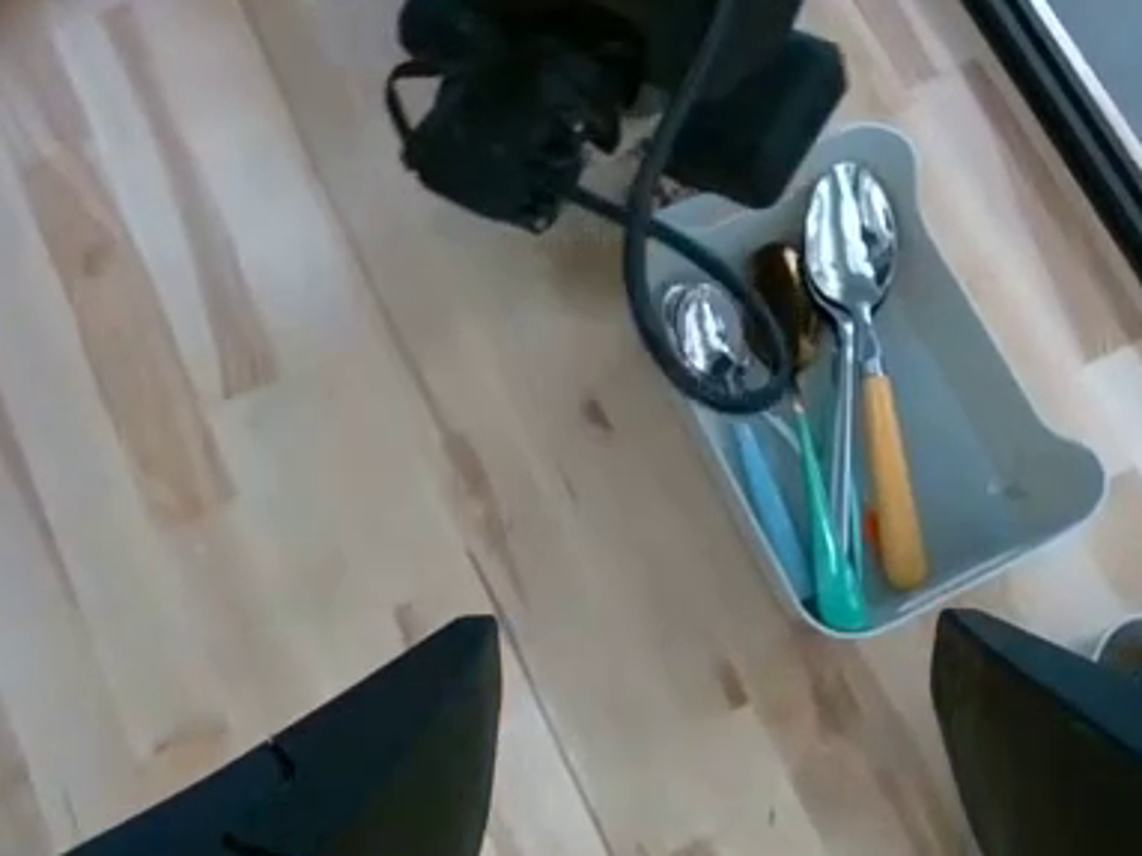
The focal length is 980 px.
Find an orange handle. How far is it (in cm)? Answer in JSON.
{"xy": [904, 562], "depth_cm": 43.9}
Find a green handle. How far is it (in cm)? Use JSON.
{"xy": [839, 586], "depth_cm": 43.8}
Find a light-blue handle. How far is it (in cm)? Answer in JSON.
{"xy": [758, 478], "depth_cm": 45.9}
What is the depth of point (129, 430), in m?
0.471
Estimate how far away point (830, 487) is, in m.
0.447
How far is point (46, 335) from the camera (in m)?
0.481
